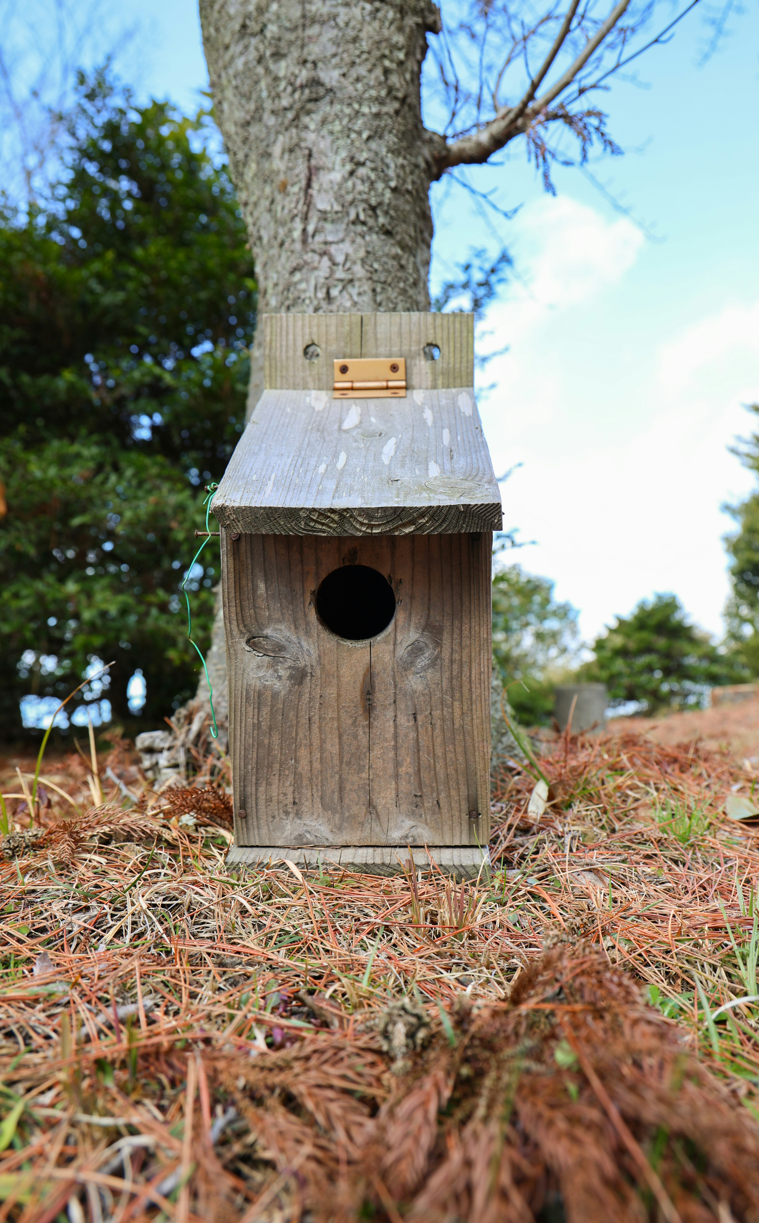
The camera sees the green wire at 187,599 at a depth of 54 cm.
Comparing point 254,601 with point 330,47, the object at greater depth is point 330,47.
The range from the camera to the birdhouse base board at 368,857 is 53 cm.
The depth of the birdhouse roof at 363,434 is 53 cm.
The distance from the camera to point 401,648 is 53 cm.
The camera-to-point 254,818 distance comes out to 54 cm.
